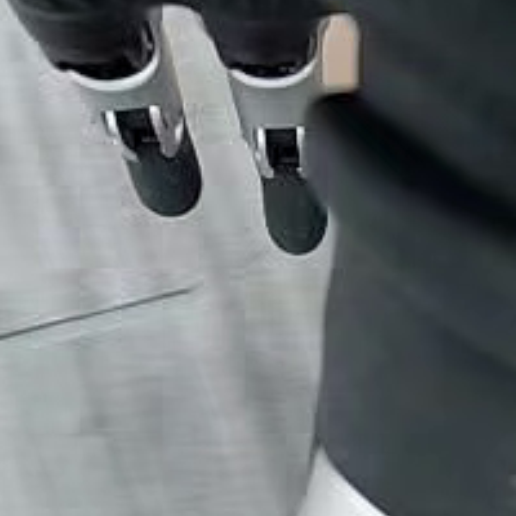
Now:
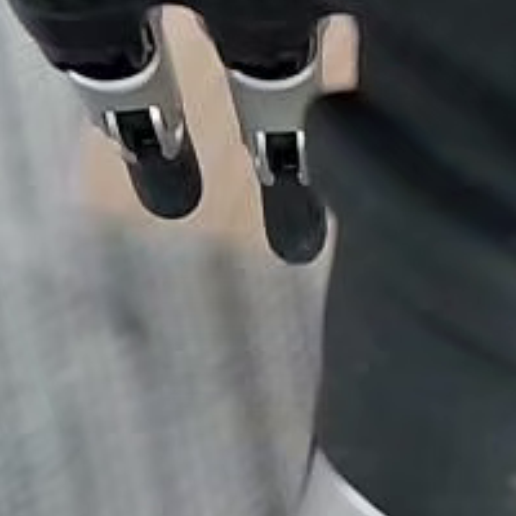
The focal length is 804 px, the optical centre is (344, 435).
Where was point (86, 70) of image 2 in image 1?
on the gripper
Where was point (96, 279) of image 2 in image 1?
hidden
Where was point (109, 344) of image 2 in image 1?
hidden
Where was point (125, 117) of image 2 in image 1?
on the gripper
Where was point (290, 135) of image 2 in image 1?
on the gripper
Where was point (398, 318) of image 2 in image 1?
on the gripper
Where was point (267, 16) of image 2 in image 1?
on the gripper
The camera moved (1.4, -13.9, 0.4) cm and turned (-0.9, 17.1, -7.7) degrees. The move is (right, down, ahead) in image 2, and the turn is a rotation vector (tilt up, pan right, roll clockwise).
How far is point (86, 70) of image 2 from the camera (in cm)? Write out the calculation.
In image 1: it moves with the camera, so can't triangulate
Depth by eye ≈ 12.2 cm
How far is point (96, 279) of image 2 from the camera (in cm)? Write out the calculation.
In image 1: hidden, so can't triangulate
Depth by eye ≈ 59.9 cm
